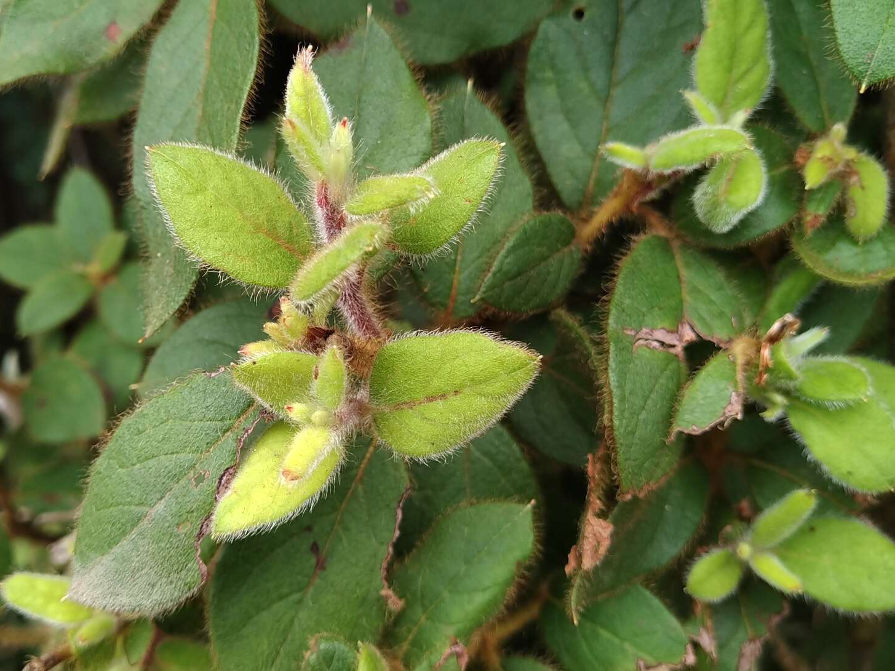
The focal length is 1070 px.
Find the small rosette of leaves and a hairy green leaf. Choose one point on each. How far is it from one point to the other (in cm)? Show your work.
Small rosette of leaves: pixel (812, 560), depth ≈ 22.5 cm
Hairy green leaf: pixel (157, 496), depth ≈ 20.4 cm
Offset in the image plane ≈ 13.4 cm
Depth offset = 22.5 - 20.4 = 2.1 cm
Distance = √(offset in the image plane² + depth offset²) = √(13.4² + 2.1²) = 13.6 cm
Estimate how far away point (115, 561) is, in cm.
20.1
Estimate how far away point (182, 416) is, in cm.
20.9
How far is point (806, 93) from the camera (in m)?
0.229
